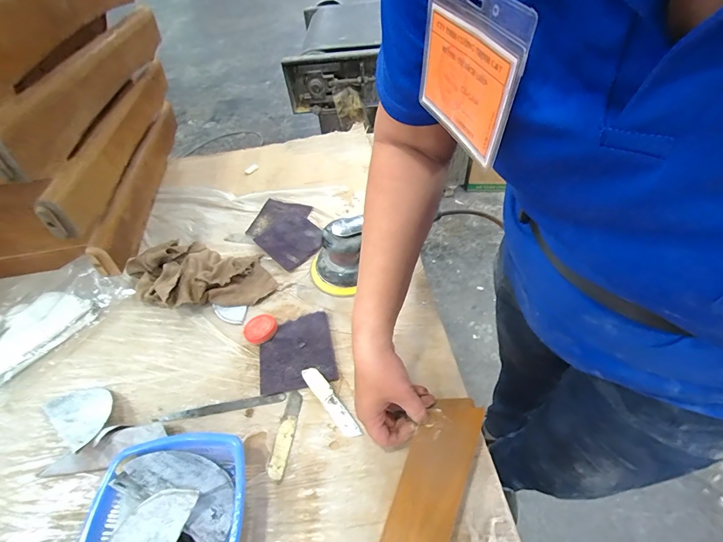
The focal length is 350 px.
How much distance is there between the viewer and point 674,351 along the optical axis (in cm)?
26.2

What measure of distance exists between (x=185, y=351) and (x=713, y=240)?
54.9 centimetres

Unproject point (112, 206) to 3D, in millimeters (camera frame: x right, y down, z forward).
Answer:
(-377, -98, 526)

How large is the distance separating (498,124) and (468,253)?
1397mm

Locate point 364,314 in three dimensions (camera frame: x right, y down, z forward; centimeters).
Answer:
(0.3, 4.6, 36.3)

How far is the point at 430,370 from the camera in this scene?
0.454 meters

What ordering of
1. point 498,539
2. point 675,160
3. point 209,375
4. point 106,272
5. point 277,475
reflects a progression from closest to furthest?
point 675,160 → point 498,539 → point 277,475 → point 209,375 → point 106,272

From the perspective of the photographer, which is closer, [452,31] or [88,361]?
[452,31]

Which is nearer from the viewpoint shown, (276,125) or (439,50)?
(439,50)

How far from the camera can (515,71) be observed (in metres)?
0.168

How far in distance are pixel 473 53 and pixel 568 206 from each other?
0.352 feet

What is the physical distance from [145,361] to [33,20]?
17.33 inches

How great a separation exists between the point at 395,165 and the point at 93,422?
0.466 m

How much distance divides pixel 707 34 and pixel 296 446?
451mm

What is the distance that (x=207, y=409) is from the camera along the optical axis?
44.5cm

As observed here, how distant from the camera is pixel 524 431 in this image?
61.6 centimetres

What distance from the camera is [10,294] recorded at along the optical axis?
0.599 meters

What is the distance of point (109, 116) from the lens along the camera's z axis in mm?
549

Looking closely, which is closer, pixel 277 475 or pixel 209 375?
pixel 277 475

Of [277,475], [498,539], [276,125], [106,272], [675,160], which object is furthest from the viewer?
[276,125]

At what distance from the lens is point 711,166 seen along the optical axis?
0.447 feet

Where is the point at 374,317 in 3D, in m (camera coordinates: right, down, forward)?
(0.014, 0.048, 0.355)

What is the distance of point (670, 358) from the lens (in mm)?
269
